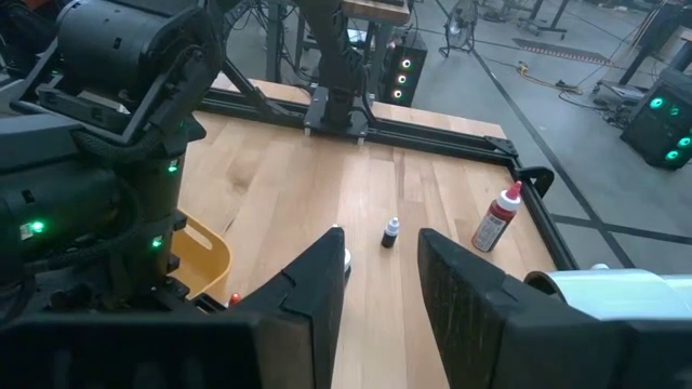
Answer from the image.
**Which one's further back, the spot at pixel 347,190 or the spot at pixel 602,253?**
The spot at pixel 602,253

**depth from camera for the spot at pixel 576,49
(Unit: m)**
4.53m

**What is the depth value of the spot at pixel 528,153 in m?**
2.63m

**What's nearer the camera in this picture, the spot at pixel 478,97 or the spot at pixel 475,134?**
The spot at pixel 475,134

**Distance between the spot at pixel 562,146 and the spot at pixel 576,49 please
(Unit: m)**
2.60m

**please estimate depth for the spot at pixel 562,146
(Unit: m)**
2.83m

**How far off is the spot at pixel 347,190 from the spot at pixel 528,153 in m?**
2.48m

